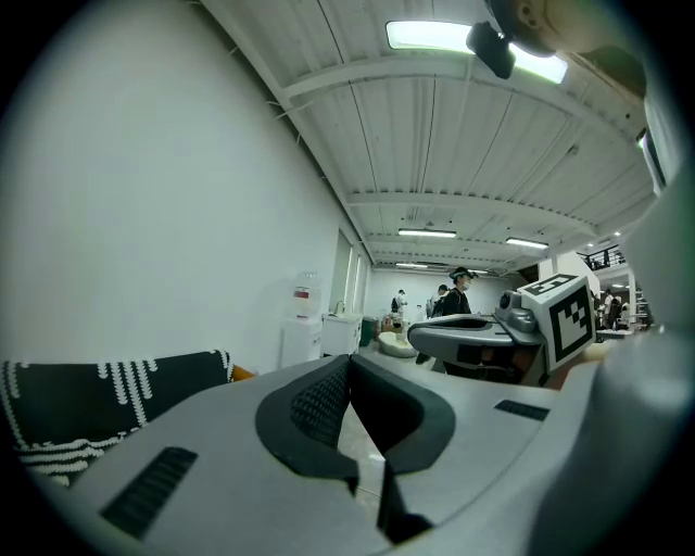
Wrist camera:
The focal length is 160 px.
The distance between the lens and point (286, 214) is 162.7 centimeters.
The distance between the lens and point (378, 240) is 481.1 centimeters.
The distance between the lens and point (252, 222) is 120.1 centimeters.
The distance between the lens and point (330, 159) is 202.7 centimeters.
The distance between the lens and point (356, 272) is 474.5 centimeters.
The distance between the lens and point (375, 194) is 277.3 centimeters.
